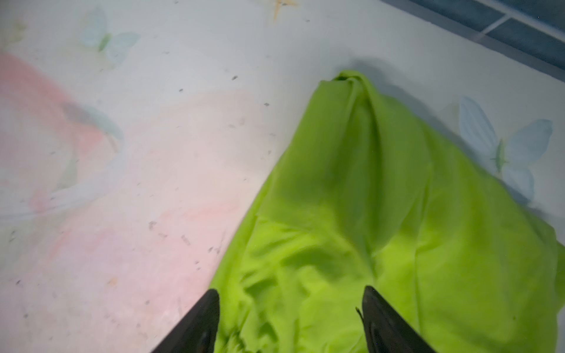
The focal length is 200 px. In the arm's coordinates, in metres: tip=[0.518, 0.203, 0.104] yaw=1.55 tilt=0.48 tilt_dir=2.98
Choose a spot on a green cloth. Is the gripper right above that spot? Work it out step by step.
Green cloth: pixel (409, 229)
Spot straight below the gripper: (279, 256)
Error right in the image ≈ 0.097 m
Error up in the image ≈ 0.018 m
Image right, in the arm's axes = (cos(yaw), sin(yaw)) = (cos(1.55), sin(1.55)) = (0.021, 1.000)
Image up, in the arm's axes = (-sin(yaw), cos(yaw)) = (-1.000, 0.021)
Move = error right × image right + error up × image up = 0.097 × (0.021, 1.000) + 0.018 × (-1.000, 0.021) = (-0.016, 0.097) m
Target = tip + move = (0.518, 0.203) + (-0.016, 0.097) = (0.502, 0.300) m
Length of the move = √((-0.016)² + 0.097²) = 0.098 m
Lined up (within 0.02 m)? 0.098 ≥ 0.02, so no
